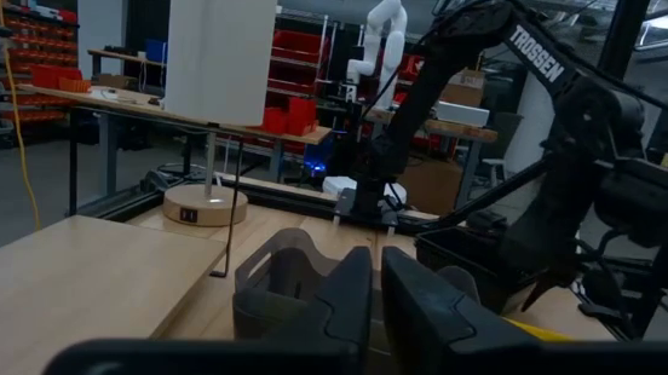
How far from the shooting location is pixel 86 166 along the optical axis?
10.705 feet

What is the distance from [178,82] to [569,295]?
27.80 inches

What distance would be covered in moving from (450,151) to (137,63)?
319.7cm

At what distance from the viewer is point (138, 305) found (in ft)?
1.19

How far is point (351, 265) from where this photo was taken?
0.09 m

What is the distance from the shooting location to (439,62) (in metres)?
0.61

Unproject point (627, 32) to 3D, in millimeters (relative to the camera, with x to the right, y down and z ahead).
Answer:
(493, -261, 644)

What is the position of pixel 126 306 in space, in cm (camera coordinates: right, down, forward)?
(-19.0, 11.0, 36.0)

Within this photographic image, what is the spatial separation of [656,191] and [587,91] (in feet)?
0.41

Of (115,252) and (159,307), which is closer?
(159,307)

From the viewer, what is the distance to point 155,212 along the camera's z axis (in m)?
0.69

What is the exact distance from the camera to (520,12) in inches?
19.87

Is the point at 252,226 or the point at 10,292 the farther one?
the point at 252,226

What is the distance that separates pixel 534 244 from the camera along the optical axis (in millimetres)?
426

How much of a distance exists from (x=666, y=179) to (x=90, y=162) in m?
3.83

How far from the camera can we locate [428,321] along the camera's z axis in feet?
0.22

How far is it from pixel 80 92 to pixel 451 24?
2.61 m

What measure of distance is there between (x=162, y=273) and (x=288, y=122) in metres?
2.09

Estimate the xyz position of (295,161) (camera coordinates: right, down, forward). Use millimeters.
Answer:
(-328, -224, 3428)

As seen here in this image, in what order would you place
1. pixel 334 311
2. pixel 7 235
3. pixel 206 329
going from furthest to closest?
pixel 7 235, pixel 206 329, pixel 334 311

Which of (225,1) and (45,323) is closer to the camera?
(45,323)

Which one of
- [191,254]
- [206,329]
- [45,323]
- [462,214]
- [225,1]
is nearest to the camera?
[45,323]

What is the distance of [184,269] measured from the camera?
0.44 meters
